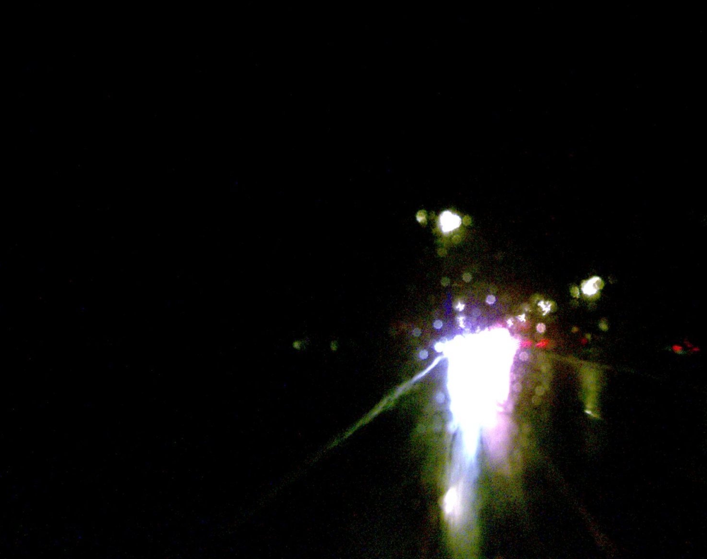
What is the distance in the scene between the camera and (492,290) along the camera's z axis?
134 feet

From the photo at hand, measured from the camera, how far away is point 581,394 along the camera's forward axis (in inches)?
441

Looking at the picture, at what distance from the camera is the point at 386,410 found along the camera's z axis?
1053 centimetres

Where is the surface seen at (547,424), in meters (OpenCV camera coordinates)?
(3.74, 2.75, 7.58)

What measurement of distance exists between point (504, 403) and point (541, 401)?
991mm

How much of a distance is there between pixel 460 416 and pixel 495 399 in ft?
9.01

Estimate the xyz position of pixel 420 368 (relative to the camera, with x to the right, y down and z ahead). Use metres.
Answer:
(3.52, 4.46, 21.79)

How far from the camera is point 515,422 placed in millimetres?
7881

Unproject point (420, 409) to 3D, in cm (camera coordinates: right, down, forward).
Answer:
(163, 309, 1019)

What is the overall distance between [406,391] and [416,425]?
5.46 metres

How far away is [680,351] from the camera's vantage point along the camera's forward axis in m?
31.6

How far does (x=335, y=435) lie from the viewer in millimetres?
7273

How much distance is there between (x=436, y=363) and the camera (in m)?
27.5

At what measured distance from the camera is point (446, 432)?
296 inches

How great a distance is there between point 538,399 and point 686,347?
30.2m

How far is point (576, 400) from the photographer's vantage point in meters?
10.2
